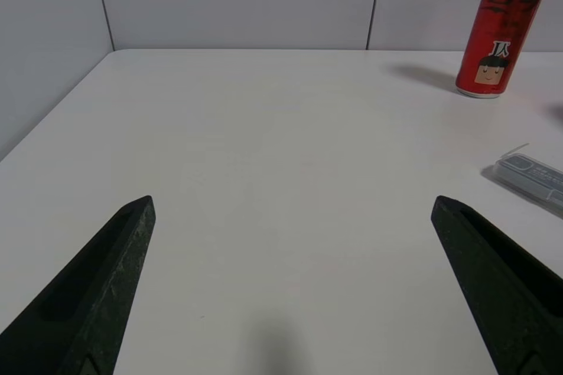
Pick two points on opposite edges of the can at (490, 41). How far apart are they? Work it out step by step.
True size ~ 5.5 cm
Edge pixels: (470, 34), (518, 53)
Size in the image = sqrt((518 - 470)**2 + (53 - 34)**2) = 52 px
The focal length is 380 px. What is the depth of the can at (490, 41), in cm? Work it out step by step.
Distance from the camera = focal length * true size / size in the image = 380 * 5.5 / 52 = 40.2 cm
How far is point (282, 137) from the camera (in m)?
0.374
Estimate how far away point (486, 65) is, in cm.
41.9
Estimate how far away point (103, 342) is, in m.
0.081
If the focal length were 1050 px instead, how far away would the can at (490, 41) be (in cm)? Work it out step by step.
Distance from the camera = focal length * true size / size in the image = 1050 * 5.5 / 52 = 111.1 cm
